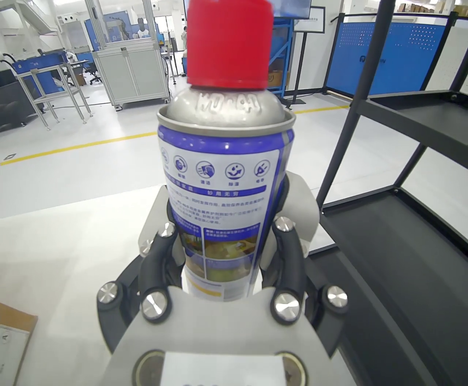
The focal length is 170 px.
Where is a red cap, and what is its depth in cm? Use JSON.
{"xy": [228, 34], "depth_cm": 5.3}
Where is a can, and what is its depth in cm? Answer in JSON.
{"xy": [225, 146], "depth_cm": 6.0}
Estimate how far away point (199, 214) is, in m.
0.08
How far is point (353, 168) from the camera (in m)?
1.36
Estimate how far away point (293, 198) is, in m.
0.09
